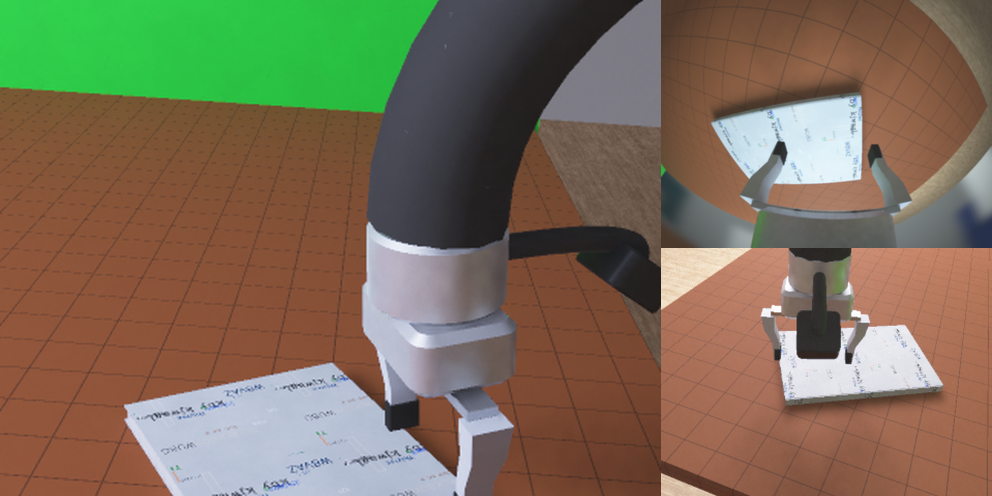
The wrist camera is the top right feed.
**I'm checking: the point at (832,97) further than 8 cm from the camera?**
yes

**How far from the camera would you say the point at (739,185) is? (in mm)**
291 mm

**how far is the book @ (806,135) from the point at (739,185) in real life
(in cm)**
29.3 cm

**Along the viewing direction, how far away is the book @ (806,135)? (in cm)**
17.1 cm

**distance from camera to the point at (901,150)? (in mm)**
203 mm

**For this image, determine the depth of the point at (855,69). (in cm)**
13.6 cm

